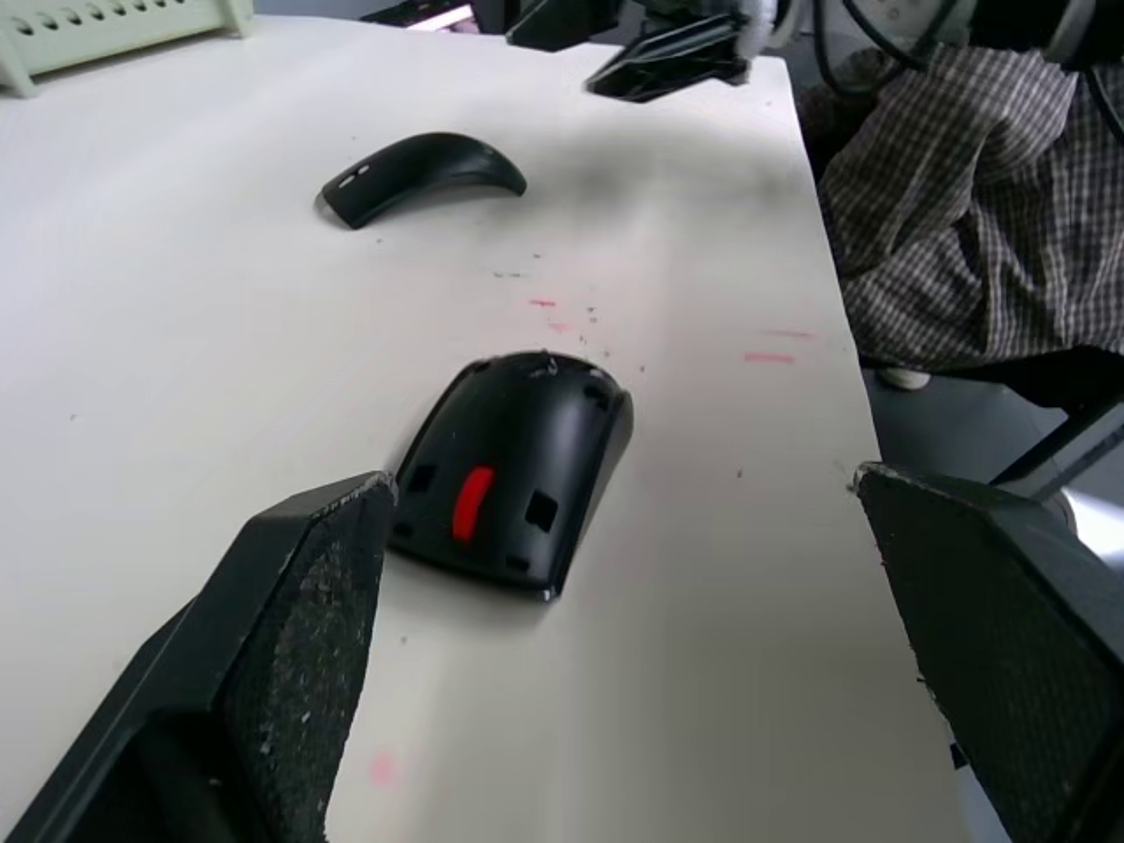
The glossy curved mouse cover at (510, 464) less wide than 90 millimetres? Yes
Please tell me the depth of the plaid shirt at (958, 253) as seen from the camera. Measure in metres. Roughly 0.787 metres
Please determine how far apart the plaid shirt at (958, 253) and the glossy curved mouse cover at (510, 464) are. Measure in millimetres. Roughly 774 millimetres
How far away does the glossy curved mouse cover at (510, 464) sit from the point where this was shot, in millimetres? Roughly 200 millimetres
